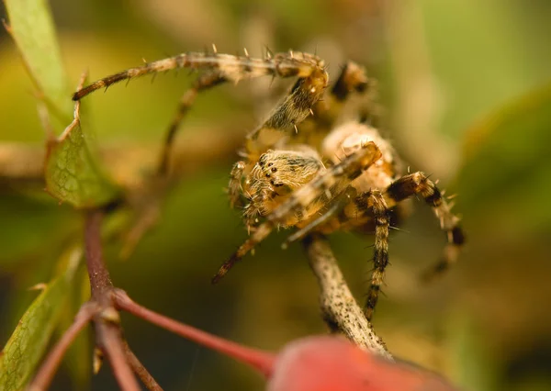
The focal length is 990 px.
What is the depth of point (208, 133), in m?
0.08
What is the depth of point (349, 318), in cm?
5.6
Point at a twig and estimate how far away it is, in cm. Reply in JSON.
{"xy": [340, 298], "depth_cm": 5.8}
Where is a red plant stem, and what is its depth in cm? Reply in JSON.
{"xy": [199, 335], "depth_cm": 4.8}
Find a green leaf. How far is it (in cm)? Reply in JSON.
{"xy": [76, 170], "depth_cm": 5.9}
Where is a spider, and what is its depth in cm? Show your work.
Position in the image: (309, 158)
Opposite edges: (163, 59), (455, 260)
Size in pixels = √((455 − 163)² + (260 − 59)²) = 354 px
Actual size ≈ 2.3 cm
Depth = focal length × actual size ÷ size in pixels = 990 × 2.3 ÷ 354 = 6.4 cm
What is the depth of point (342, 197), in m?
0.06
